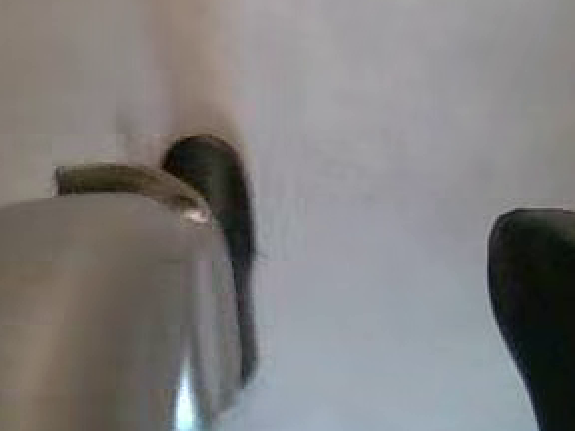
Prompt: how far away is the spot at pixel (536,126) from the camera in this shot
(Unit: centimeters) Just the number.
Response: 62.9

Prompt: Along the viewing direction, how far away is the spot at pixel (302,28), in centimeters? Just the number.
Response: 59.2

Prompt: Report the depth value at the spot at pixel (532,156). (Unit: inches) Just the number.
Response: 24.9

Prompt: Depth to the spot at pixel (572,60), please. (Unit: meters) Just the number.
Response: 0.624

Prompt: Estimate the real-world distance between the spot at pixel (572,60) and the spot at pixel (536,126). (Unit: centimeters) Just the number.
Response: 5.5

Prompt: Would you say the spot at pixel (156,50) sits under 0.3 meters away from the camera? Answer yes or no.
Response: no

